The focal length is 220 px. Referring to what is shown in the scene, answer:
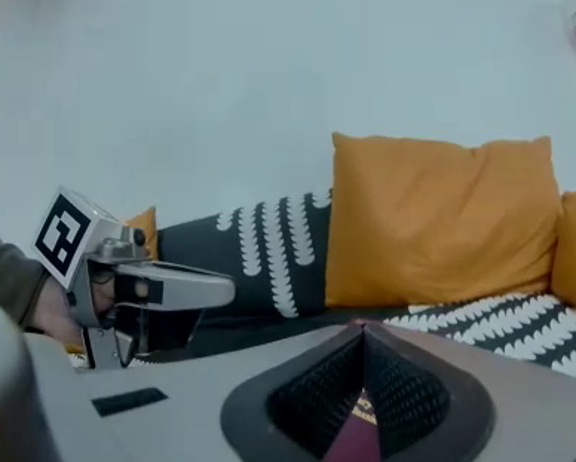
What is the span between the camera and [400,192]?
381 mm

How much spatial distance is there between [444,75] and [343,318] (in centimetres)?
72.7

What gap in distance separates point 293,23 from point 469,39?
22.53 inches

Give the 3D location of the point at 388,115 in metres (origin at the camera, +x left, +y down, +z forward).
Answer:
(-0.262, -0.327, 0.530)

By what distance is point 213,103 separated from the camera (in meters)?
0.675

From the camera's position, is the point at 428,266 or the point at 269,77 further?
the point at 269,77

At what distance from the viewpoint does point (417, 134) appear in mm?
514

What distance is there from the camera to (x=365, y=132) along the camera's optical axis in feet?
1.824

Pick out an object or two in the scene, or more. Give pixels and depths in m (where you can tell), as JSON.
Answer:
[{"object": "book", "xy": [346, 461]}, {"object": "orange cushion", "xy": [440, 216], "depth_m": 0.338}]

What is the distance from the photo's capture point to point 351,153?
1.506ft

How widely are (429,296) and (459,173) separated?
254 mm

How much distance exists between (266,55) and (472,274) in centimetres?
79.8

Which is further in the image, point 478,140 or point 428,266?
point 478,140

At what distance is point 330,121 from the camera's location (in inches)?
22.80

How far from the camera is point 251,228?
0.574 metres

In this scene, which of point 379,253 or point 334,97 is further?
point 334,97

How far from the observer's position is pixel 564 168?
364 millimetres

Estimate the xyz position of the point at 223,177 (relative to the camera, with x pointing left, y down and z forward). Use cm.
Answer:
(20.7, -16.4, 71.9)
